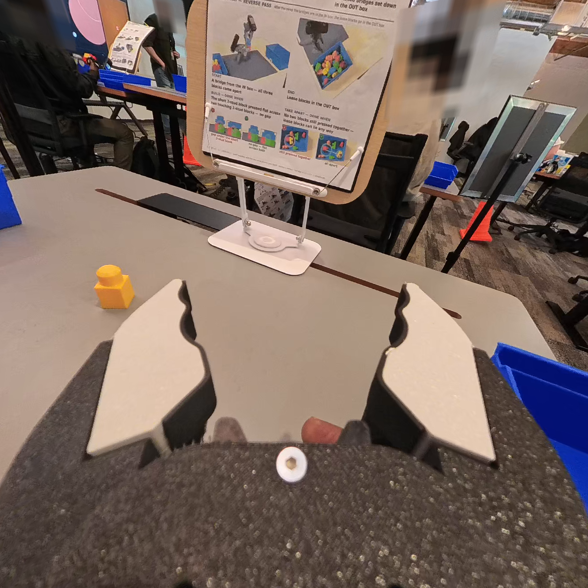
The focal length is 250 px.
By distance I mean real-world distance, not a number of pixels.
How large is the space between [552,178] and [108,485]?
4.513m

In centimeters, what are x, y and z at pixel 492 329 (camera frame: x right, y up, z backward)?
(37.0, -6.7, -45.9)

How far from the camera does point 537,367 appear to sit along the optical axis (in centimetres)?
26.9

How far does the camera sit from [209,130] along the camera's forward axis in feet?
1.438

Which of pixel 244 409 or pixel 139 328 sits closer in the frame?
pixel 139 328

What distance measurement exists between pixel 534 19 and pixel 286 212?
607.9 centimetres

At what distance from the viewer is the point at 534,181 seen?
190.31 inches

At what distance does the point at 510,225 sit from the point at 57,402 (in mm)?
4959

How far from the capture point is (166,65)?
6.839 feet

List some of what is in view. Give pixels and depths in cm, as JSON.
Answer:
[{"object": "white stand", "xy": [267, 245], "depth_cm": 54.6}, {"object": "orange one-stud block", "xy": [112, 288], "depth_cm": 32.9}, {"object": "grey table", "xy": [286, 334], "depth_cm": 36.8}]

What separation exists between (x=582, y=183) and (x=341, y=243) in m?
3.938

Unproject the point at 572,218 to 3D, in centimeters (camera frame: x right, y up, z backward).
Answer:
(327.9, 89.3, -290.8)

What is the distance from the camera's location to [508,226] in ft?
12.237

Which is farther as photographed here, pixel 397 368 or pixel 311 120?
pixel 311 120

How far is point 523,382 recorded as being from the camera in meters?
0.280

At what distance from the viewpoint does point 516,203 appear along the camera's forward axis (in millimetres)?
4817

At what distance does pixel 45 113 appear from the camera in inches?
64.65

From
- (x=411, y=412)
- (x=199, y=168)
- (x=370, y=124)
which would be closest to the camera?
(x=411, y=412)
